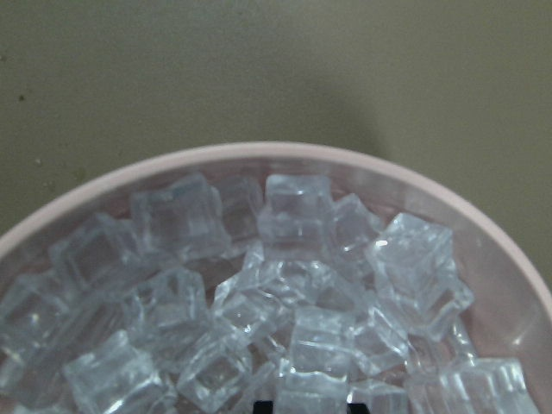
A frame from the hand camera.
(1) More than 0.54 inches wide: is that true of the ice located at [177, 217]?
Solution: yes
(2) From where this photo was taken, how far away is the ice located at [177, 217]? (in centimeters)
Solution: I'd say 12.3 centimeters.
